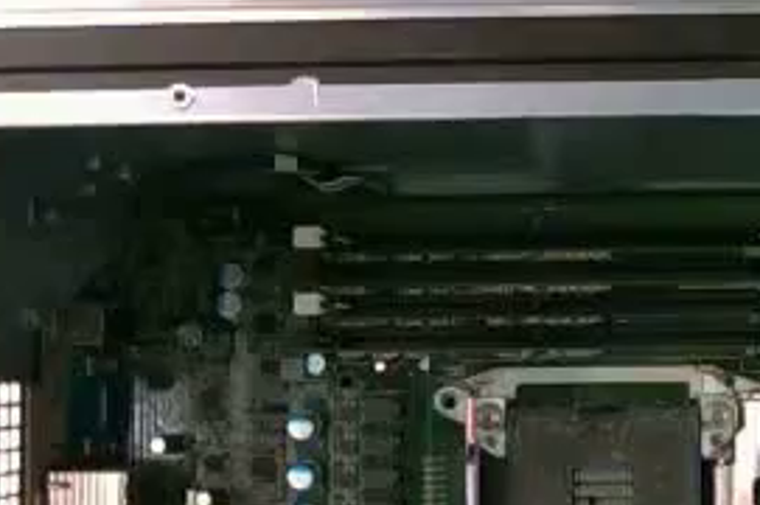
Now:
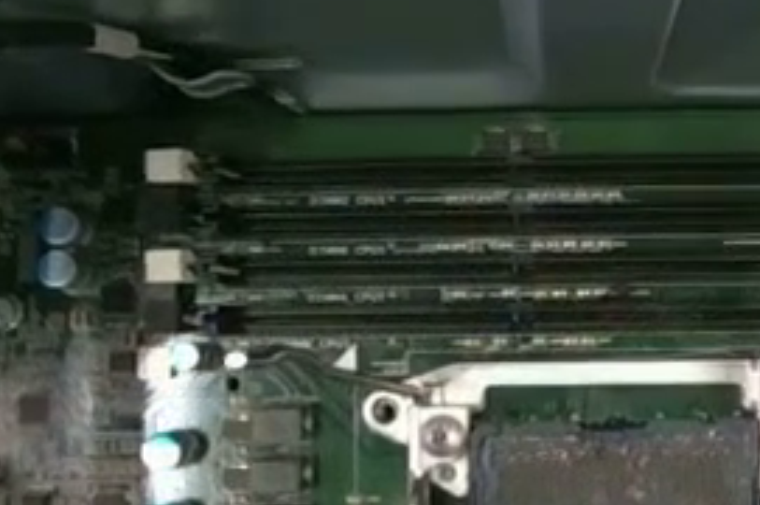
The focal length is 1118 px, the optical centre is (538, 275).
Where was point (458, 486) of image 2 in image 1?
[499, 451]
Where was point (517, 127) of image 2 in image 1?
[537, 208]
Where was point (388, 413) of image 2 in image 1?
[451, 402]
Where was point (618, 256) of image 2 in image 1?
[605, 296]
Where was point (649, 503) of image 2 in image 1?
[626, 461]
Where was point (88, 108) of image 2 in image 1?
[247, 195]
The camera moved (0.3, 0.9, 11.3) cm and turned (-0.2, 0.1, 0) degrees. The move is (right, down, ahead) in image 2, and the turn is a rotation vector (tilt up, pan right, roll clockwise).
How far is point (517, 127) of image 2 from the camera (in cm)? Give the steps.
In image 1: (537, 208)
Lens distortion: small
Without the rotation = (537, 208) rotated by (0.2, -0.1, 0) degrees = (535, 204)
Parallax in y = 204 - 127 = 77 px
Pixels from centre = 204 - 275 = -71 px
Depth = (focal length * move down - pixels from centre * move ahead) / parallax = (1118 * 0.9 - (-71) * 11.3) / 77 = (1006.2 - (-802.3)) / 77 = 1808.5 / 77 = 23.5 cm
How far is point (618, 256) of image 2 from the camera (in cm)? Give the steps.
In image 1: (605, 296)
Lens distortion: small
Without the rotation = (605, 296) rotated by (0.2, -0.1, 0) degrees = (603, 292)
Parallax in y = 292 - 256 = 36 px
Pixels from centre = 292 - 275 = 17 px
Depth = (focal length * move down - pixels from centre * move ahead) / parallax = (1118 * 0.9 - 17 * 11.3) / 36 = (1006.2 - 192.1) / 36 = 814.1 / 36 = 22.6 cm
